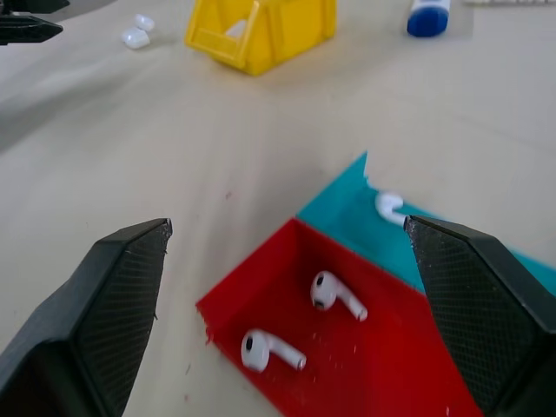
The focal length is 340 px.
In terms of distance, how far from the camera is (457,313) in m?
0.08

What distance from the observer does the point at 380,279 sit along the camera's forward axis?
17.1 cm

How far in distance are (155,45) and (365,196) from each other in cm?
44.8

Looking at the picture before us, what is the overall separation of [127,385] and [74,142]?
1.148ft

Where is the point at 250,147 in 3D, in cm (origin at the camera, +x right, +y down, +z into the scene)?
(-2.0, -5.4, 30.6)

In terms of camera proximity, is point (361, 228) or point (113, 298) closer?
point (113, 298)

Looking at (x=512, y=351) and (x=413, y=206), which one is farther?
(x=413, y=206)

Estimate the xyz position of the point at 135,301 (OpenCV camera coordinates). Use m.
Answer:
(-0.030, 0.021, 0.075)

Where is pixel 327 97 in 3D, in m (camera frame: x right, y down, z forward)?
(0.057, -0.114, 0.355)

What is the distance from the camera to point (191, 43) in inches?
16.67

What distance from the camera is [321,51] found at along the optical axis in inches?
17.08

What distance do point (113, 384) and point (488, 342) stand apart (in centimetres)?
7.3

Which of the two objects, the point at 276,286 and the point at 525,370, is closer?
the point at 525,370

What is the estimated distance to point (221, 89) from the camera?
391 mm

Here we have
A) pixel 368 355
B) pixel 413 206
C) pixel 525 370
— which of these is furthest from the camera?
pixel 413 206

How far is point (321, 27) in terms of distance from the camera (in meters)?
0.43

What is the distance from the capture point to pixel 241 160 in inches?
11.59

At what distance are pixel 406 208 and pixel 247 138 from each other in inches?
6.10

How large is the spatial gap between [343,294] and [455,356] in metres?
0.11

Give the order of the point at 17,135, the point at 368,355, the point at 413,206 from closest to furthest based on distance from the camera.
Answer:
the point at 368,355 < the point at 413,206 < the point at 17,135

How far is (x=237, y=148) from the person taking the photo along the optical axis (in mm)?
307

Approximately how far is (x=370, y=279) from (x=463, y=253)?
0.11 m

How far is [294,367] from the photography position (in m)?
0.17
